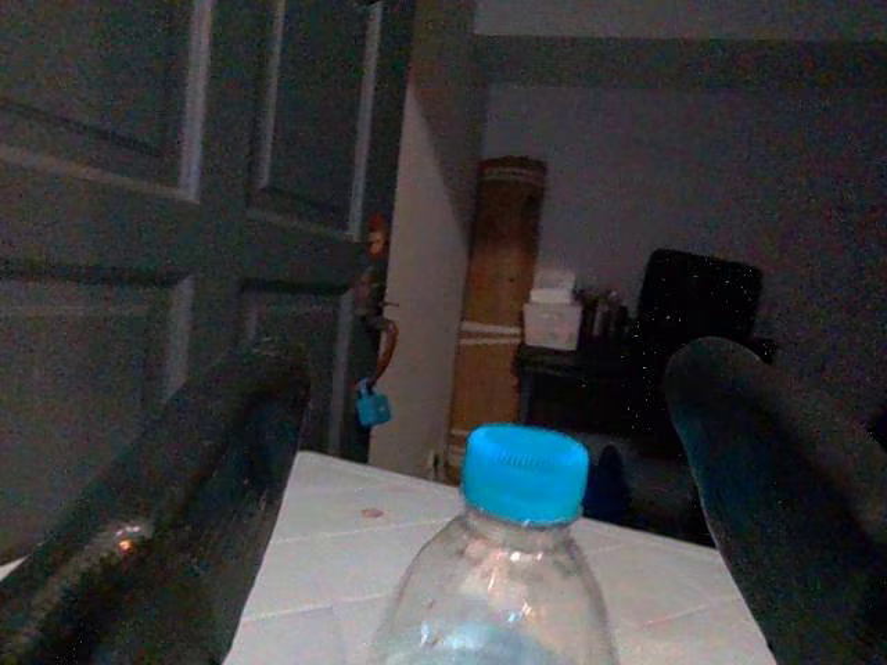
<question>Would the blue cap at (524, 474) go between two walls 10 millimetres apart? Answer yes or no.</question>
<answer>No.</answer>
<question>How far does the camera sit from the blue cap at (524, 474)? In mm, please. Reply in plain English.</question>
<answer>In this image, the depth of the blue cap at (524, 474) is roughly 121 millimetres.</answer>
